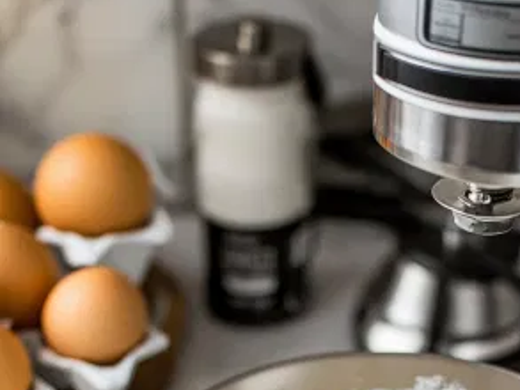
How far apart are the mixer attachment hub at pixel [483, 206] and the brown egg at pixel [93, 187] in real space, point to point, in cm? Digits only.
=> 24.1
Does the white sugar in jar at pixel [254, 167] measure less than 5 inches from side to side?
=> yes
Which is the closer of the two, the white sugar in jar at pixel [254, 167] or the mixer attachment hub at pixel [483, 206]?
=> mixer attachment hub
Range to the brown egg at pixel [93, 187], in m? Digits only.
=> 0.872
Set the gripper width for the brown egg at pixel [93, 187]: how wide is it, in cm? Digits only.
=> 4.6
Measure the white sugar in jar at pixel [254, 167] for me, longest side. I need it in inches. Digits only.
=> 5.7
